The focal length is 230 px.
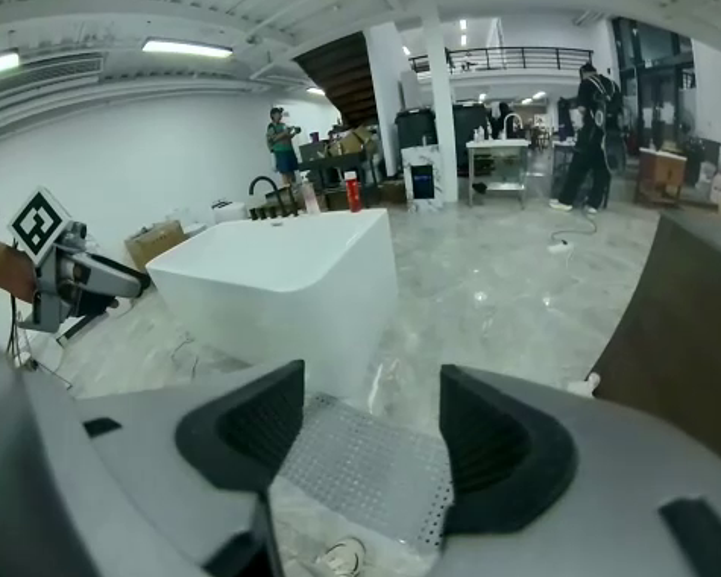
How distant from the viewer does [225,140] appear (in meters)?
3.24

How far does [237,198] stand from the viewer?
3775mm

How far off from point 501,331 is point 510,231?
131.4 cm

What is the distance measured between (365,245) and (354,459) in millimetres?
801

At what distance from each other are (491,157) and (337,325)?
3174 mm

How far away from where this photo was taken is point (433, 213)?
2.60 m

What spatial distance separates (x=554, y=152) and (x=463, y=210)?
1.50 meters

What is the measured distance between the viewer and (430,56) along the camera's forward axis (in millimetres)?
1862

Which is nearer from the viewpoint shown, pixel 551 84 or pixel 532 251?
pixel 532 251

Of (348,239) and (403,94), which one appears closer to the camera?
(348,239)

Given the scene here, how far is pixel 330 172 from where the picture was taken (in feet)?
11.02

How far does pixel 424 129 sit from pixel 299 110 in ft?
12.37

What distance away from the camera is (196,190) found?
305.7cm

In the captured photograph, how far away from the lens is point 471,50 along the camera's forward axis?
4.48 metres

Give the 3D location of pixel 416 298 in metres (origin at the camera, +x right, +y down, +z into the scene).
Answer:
(0.345, 0.065, 1.385)

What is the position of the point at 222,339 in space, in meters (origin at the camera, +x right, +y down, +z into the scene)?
(-0.738, 0.288, 1.141)

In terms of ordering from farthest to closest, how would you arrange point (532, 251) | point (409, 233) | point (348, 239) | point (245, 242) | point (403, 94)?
point (403, 94) → point (409, 233) → point (532, 251) → point (245, 242) → point (348, 239)

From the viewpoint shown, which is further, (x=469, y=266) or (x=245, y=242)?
(x=469, y=266)

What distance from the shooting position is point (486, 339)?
1.02 meters

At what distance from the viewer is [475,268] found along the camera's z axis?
151.2 centimetres

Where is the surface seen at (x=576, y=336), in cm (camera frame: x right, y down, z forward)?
(104.3, 27.6, 85.7)

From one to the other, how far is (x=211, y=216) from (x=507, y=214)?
4.40 m

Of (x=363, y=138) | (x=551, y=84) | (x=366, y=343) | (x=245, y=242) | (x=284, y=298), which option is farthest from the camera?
(x=551, y=84)
